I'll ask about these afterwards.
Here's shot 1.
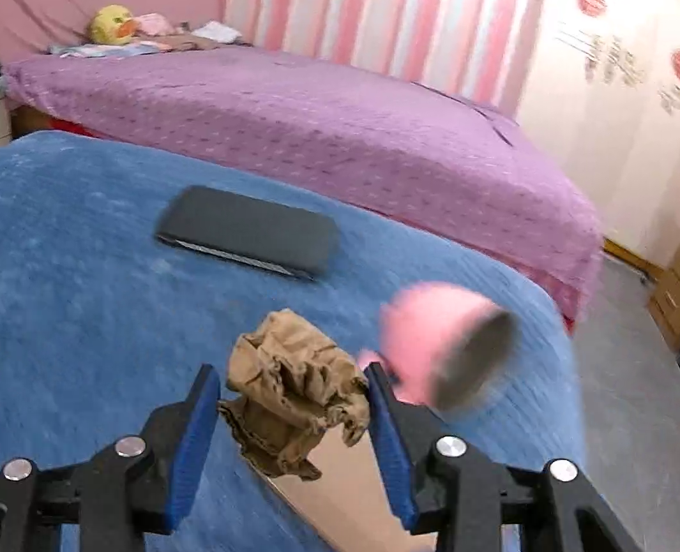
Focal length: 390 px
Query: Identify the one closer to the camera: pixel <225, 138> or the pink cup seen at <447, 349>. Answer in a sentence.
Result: Of pixel <225, 138> and the pink cup seen at <447, 349>, the shallower in depth is the pink cup seen at <447, 349>.
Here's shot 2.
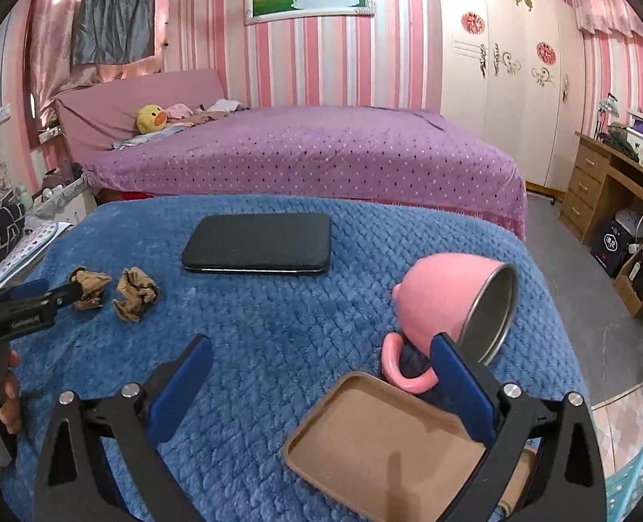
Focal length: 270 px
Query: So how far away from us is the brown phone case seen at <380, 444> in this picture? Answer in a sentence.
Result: The distance between the lens and the brown phone case seen at <380, 444> is 12.2 cm.
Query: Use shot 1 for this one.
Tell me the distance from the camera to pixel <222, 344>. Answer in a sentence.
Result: The distance between the lens and pixel <222, 344> is 25.2 cm.
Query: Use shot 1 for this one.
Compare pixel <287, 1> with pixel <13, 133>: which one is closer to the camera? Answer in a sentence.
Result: Between pixel <13, 133> and pixel <287, 1>, the nearer to the camera turns out to be pixel <13, 133>.
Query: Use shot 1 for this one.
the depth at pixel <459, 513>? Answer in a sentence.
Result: The distance between the lens and pixel <459, 513> is 5.8 cm.
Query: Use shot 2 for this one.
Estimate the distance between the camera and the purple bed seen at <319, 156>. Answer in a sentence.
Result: The camera's distance to the purple bed seen at <319, 156> comes out to 80.4 cm.
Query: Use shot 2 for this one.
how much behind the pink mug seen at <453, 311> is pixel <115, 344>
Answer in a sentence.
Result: From the camera, pixel <115, 344> is more distant than the pink mug seen at <453, 311> by 4.6 cm.
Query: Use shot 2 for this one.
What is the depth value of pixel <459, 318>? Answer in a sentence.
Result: Pixel <459, 318> is at a depth of 12.4 cm.
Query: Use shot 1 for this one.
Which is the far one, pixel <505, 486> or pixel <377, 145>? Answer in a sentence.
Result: Given pixel <505, 486> and pixel <377, 145>, the farther one from the lens is pixel <377, 145>.
